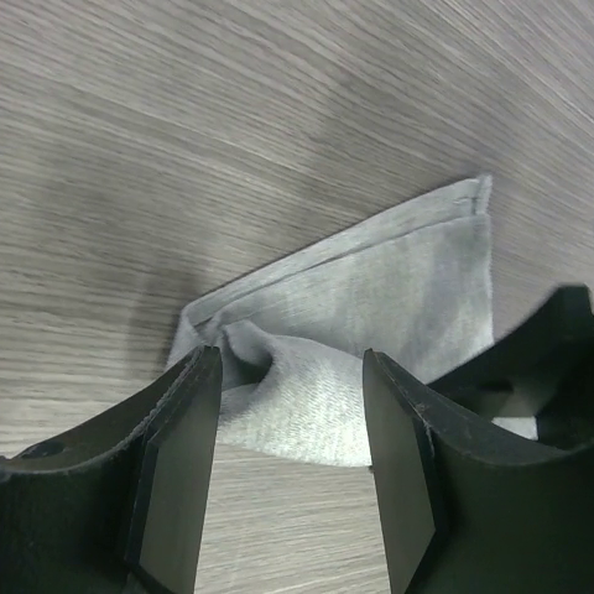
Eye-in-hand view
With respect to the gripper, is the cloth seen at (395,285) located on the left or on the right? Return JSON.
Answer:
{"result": "right"}
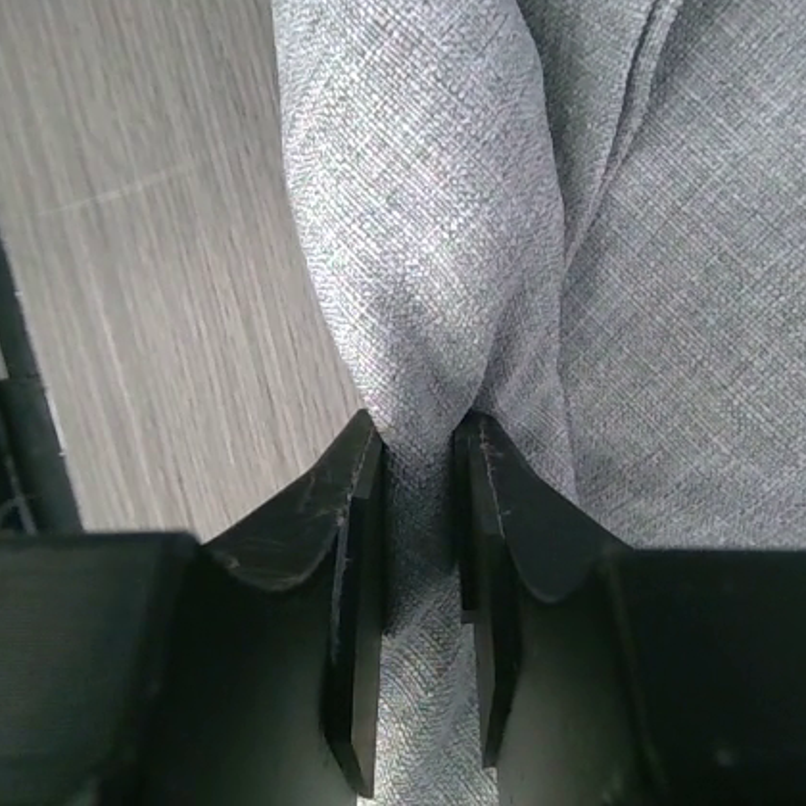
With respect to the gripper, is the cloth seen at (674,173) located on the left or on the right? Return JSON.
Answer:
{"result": "right"}
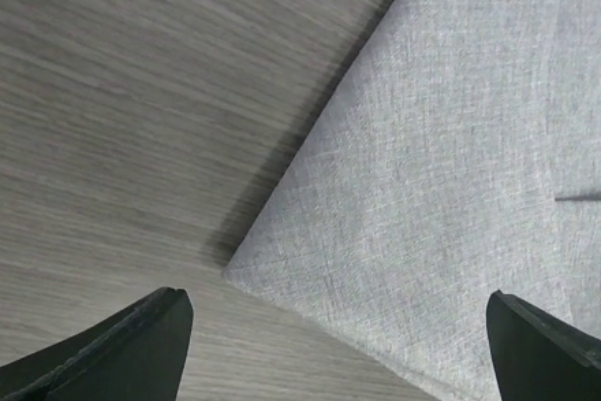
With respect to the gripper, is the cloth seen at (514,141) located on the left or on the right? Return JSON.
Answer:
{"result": "right"}
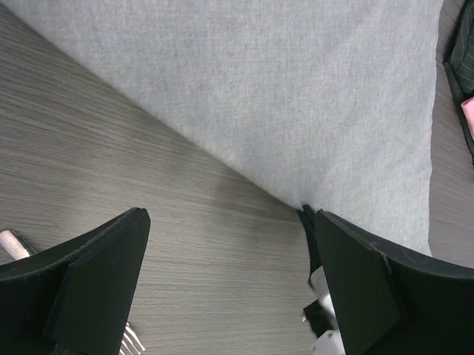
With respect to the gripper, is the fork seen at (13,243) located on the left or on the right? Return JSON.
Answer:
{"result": "left"}
